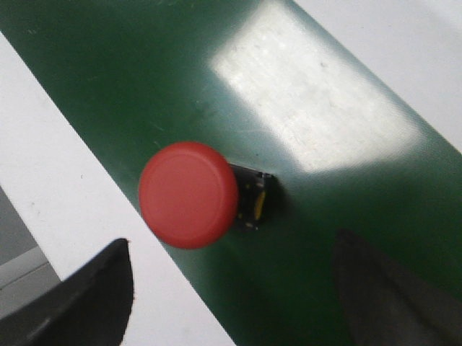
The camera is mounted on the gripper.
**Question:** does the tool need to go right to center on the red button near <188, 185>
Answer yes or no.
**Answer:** No

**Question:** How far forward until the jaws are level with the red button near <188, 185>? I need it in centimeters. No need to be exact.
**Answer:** Roughly 1 centimeter

